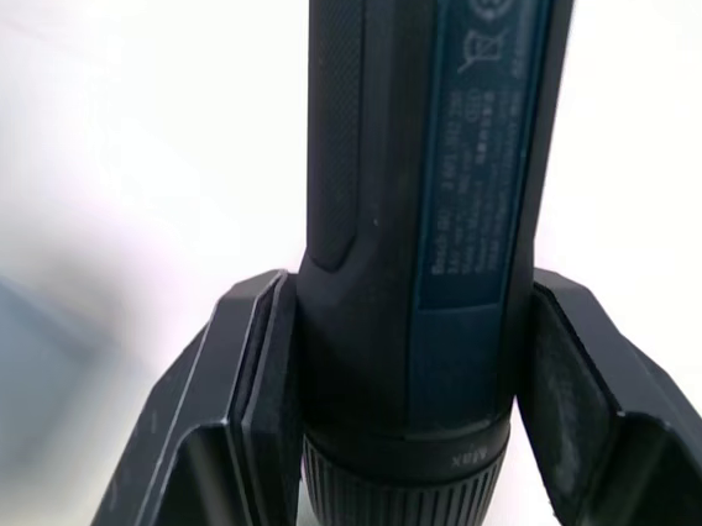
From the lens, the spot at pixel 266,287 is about 78 millimeters away.
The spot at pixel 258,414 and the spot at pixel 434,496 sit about 37 millimeters from each other.
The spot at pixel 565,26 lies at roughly 59 millimeters from the camera.
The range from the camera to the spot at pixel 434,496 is 78 millimeters.
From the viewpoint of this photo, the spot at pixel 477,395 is 72 millimeters away.
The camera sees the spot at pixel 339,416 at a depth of 76 millimeters.
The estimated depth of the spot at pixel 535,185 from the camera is 63 millimeters.
